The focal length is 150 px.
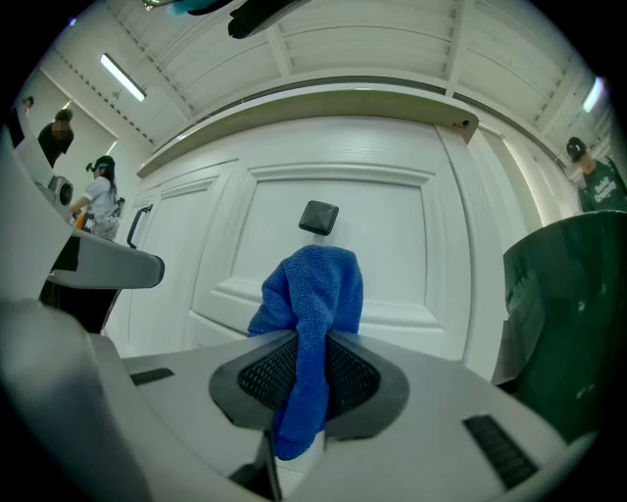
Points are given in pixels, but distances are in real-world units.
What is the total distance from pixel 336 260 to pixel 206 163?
12.07 inches

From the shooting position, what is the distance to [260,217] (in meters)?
0.159

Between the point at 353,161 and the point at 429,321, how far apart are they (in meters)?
0.177

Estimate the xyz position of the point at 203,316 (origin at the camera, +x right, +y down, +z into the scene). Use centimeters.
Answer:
(-12.4, 6.6, 13.8)

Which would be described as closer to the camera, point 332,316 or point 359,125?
point 332,316

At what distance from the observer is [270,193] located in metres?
0.164

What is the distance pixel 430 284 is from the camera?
0.109 metres

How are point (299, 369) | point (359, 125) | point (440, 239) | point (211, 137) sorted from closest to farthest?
point (299, 369) → point (440, 239) → point (359, 125) → point (211, 137)

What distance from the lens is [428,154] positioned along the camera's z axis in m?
0.135

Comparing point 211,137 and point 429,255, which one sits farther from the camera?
point 211,137

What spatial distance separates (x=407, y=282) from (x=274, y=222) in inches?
5.60

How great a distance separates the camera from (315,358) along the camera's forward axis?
0.093 m

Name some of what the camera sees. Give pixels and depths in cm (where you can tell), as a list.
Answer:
- dark green bin (573, 323)
- black square knob (319, 216): 12.6 cm
- white sink cabinet door (392, 246): 12.6 cm
- blue microfibre cloth (311, 315): 9.8 cm

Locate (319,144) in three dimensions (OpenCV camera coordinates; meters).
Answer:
(0.009, -0.147, 0.165)

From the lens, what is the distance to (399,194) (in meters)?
0.134

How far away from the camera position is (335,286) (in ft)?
0.348

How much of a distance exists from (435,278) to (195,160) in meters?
0.449

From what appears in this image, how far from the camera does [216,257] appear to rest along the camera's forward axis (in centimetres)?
15.2
